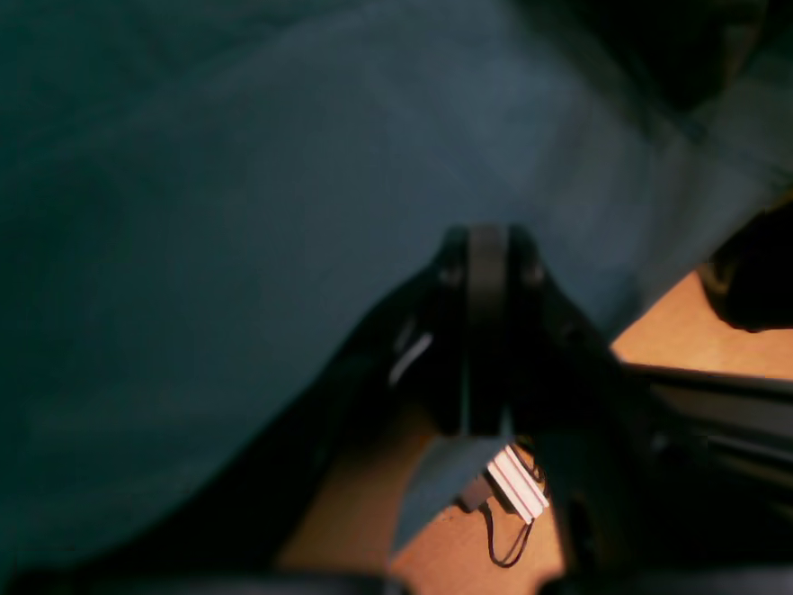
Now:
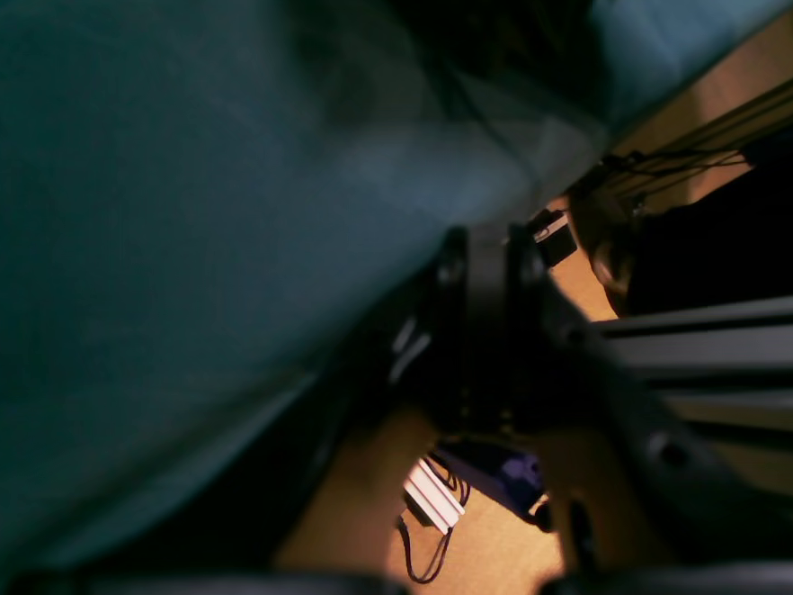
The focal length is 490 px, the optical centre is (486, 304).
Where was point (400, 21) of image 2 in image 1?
[605, 57]
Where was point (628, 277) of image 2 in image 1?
[730, 280]
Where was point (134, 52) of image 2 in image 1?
[364, 105]
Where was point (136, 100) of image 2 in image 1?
[365, 154]
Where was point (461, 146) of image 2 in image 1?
[657, 191]
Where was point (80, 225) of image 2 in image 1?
[316, 280]
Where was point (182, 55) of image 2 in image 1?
[406, 106]
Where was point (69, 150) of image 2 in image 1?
[308, 206]
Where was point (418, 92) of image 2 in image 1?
[619, 134]
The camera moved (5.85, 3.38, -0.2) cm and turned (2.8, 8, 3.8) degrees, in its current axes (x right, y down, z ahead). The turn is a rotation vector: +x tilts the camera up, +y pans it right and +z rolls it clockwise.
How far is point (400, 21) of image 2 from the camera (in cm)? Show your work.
In image 1: (605, 57)
Lens distortion: small
Corrected for the turn = (605, 57) rotated by (-2.8, -8, -3.8) degrees = (518, 86)
Disparity in x = 518 - 400 = 118 px
Pixels from centre = 518 - 486 = 32 px
Depth = (focal length * move right - pixels from centre * move ahead) / disparity = (490 * 5.85 - 32 * (-0.2)) / 118 = (2866.5 - (-6.4)) / 118 = 2872.9 / 118 = 24.3 cm
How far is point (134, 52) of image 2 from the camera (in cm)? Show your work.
In image 1: (364, 105)
Lens distortion: small
Corrected for the turn = (364, 105) rotated by (-2.8, -8, -3.8) degrees = (278, 135)
Disparity in x = 278 - 134 = 144 px
Pixels from centre = 278 - 486 = -208 px
Depth = (focal length * move right - pixels from centre * move ahead) / disparity = (490 * 5.85 - (-208) * (-0.2)) / 144 = (2866.5 - 41.6) / 144 = 2824.9 / 144 = 19.6 cm
